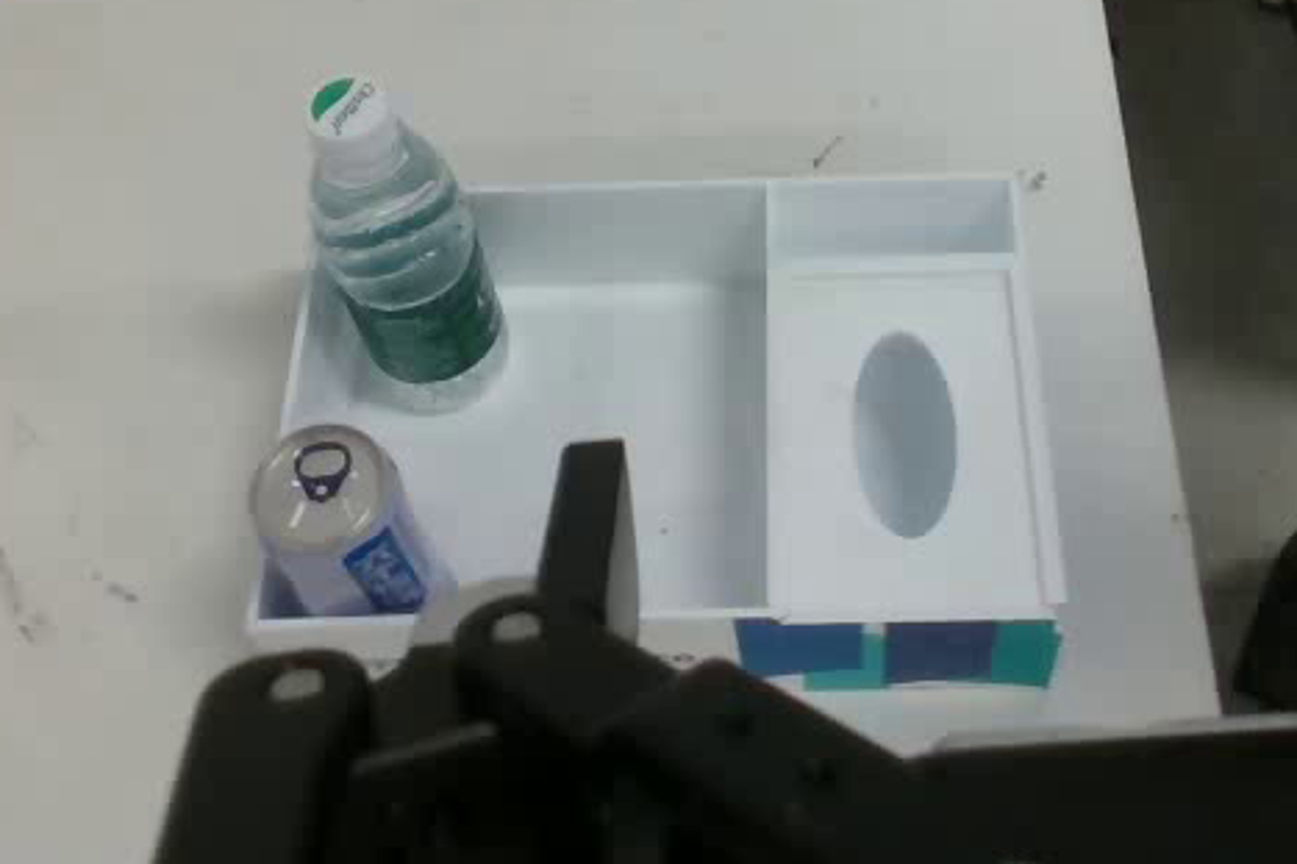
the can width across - 5 centimetres.
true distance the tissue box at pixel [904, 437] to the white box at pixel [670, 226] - 15 centimetres.
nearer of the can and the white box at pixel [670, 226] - The can.
